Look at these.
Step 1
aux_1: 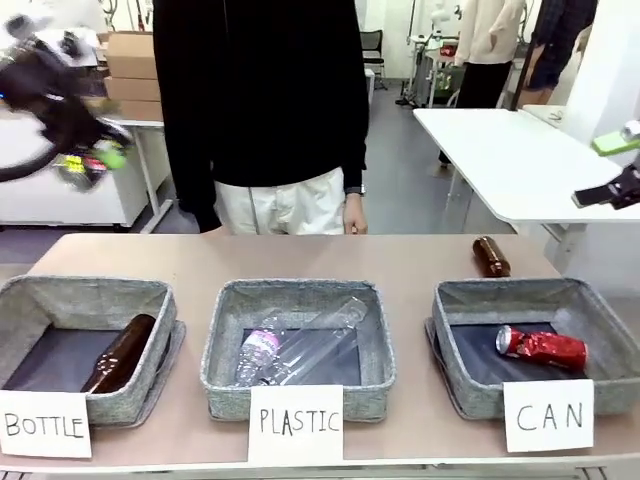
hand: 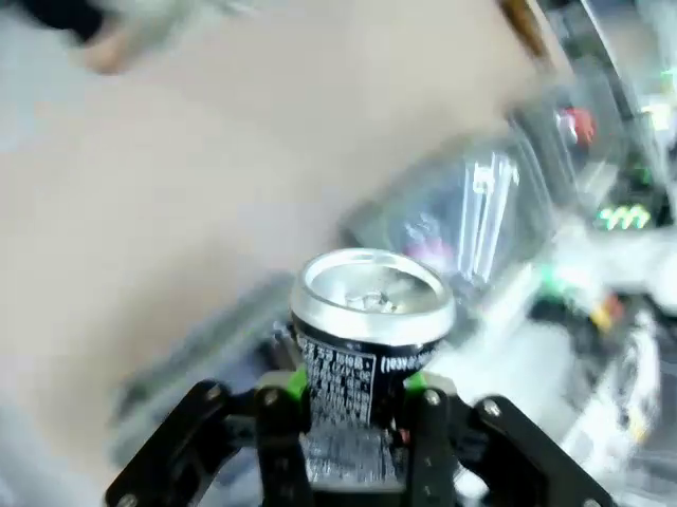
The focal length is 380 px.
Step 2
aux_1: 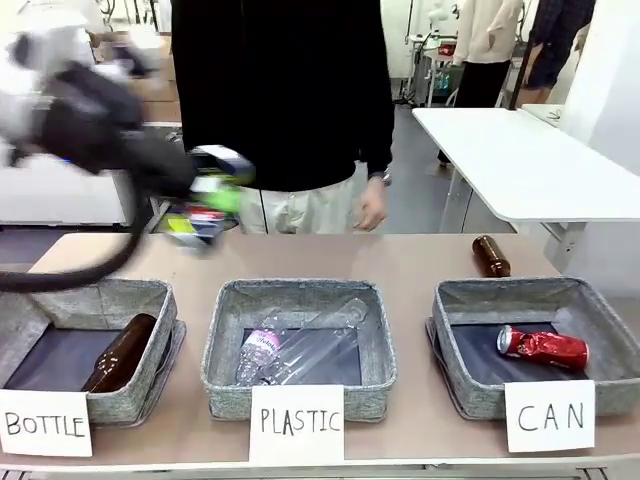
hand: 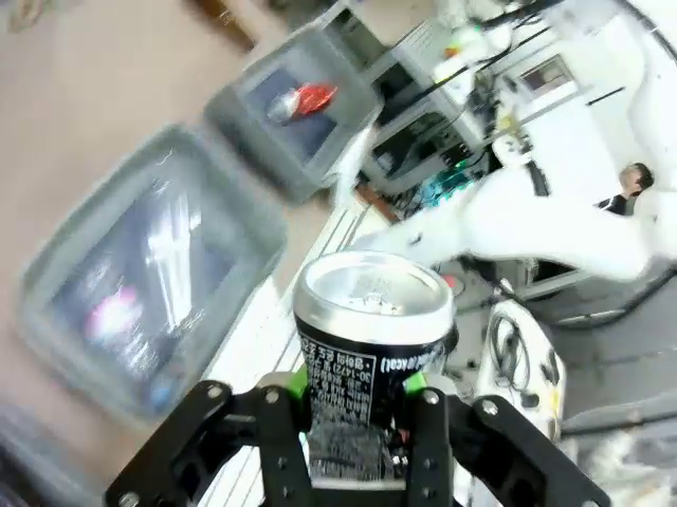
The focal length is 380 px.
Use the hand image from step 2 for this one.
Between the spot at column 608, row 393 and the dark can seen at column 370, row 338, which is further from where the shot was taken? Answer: The spot at column 608, row 393.
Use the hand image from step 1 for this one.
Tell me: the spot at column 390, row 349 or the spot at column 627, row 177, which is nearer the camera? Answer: The spot at column 390, row 349.
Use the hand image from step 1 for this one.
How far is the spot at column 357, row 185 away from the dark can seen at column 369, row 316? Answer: 42 cm.
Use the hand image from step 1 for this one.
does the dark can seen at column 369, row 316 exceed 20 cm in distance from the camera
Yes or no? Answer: No.
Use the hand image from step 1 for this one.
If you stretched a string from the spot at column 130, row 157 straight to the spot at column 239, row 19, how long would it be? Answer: 23 cm.
